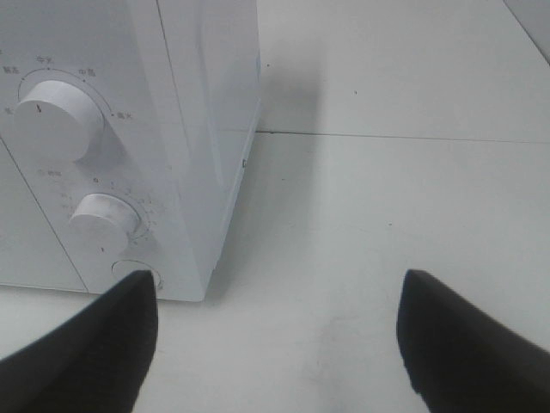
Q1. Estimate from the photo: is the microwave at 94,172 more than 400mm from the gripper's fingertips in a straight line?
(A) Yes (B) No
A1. (B)

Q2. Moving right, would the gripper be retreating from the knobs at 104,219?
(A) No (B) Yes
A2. (B)

